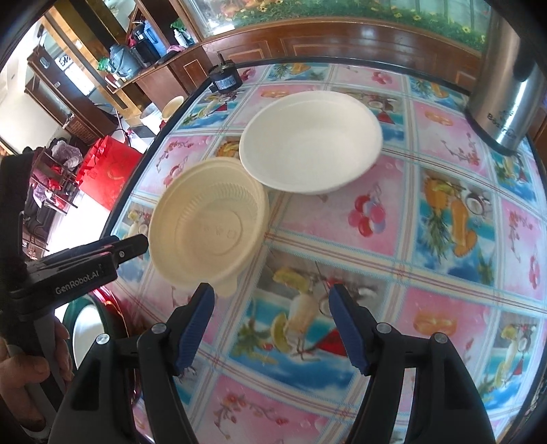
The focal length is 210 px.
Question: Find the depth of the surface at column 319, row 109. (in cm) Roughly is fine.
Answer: 22 cm

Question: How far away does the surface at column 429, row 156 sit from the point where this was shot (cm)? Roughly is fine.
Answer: 20 cm

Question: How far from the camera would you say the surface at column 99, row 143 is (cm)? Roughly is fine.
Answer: 52 cm

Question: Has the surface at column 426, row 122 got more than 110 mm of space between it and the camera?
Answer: yes

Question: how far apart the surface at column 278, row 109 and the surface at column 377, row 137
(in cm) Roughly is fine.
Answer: 13 cm

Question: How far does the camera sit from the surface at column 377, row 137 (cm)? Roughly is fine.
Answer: 17 cm

